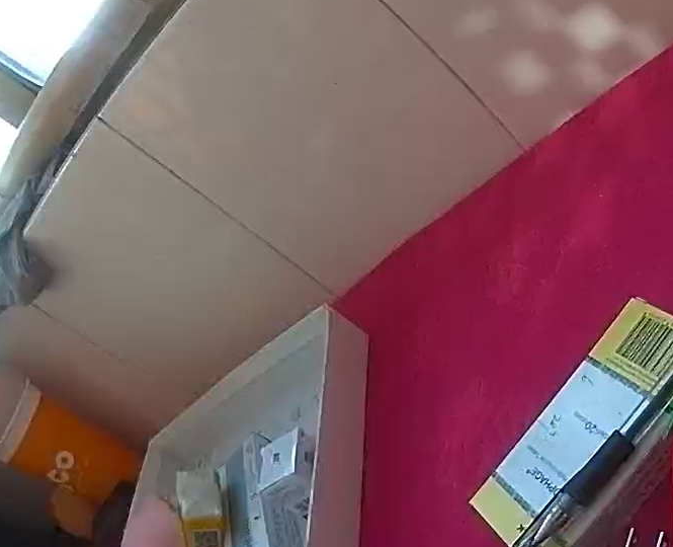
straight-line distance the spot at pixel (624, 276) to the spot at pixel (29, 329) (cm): 51.7
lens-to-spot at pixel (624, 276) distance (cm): 29.2
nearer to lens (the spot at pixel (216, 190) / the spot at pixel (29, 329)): spot at pixel (216, 190)
